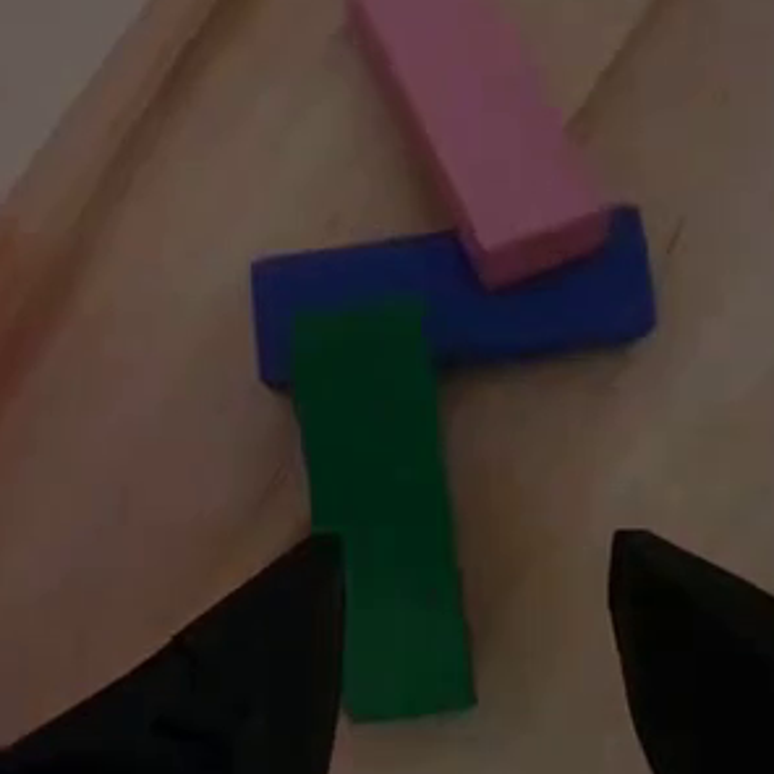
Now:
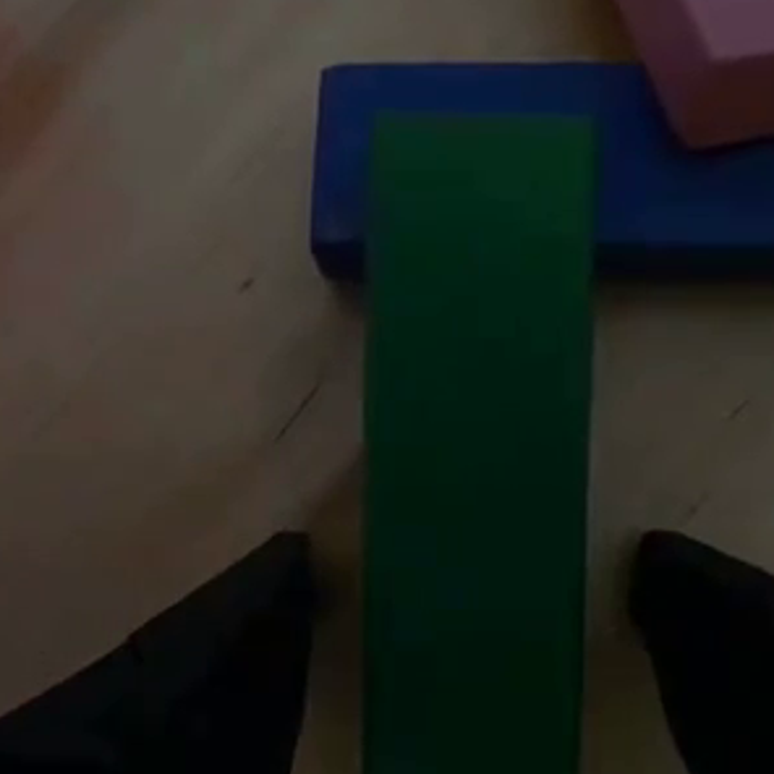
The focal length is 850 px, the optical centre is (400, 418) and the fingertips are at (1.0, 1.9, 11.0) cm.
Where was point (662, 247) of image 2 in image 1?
[483, 350]
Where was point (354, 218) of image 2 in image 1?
[283, 369]
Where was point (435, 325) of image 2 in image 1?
[343, 433]
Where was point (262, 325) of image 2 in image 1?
[240, 428]
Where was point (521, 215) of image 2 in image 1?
[383, 358]
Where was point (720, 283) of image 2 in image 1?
[536, 356]
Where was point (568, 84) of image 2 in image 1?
[407, 255]
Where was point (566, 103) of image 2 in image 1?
[408, 268]
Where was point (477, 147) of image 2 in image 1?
[351, 321]
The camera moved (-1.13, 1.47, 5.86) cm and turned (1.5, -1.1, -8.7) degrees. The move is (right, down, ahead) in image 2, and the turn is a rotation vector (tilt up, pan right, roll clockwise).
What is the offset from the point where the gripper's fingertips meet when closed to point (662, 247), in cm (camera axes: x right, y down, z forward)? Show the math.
Same point in image 1: (483, 350)
Lens distortion: small
Without the rotation = (483, 350) rotated by (-1.5, 1.1, 8.7) degrees = (507, 387)
Parallax in x = 507 - 662 = -155 px
Pixels from centre = 507 - 400 = 107 px
Depth = (focal length × move right - pixels from centre × move ahead) / parallax = (850 × (-1.13) - 107 × 5.86) / (-155) = (-960.5 - 627.02) / (-155) = -1587.52 / (-155) = 10.2 cm
Right of the camera = (x - centre x) × depth / focal length = (662 - 400) × 10.2 / 850 = 3.1 cm
Down from the camera = (y - centre y) × depth / focal length = (247 - 418) × 10.2 / 850 = -2.1 cm
Offset = (right, down, depth) - fingertips = (3.1, -2.1, 10.2) - (1.0, 1.9, 11.0) = (2.1, -4.0, -0.8) cm
Between the fingers? no
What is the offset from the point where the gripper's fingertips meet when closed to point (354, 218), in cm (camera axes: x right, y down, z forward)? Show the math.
Same point in image 1: (283, 369)
Lens distortion: small
Without the rotation = (283, 369) rotated by (-1.5, 1.1, 8.7) degrees = (307, 375)
Parallax in y = 375 - 218 = 157 px
Pixels from centre = 375 - 418 = -43 px
Depth = (focal length × move down - pixels from centre × move ahead) / parallax = (850 × 1.47 - (-43) × 5.86) / 157 = (1249.5 - (-251.98)) / 157 = 1501.48 / 157 = 9.6 cm
Right of the camera = (x - centre x) × depth / focal length = (354 - 400) × 9.6 / 850 = -0.5 cm
Down from the camera = (y - centre y) × depth / focal length = (218 - 418) × 9.6 / 850 = -2.3 cm
Offset = (right, down, depth) - fingertips = (-0.5, -2.3, 9.6) - (1.0, 1.9, 11.0) = (-1.5, -4.2, -1.4) cm
Between the fingers? no
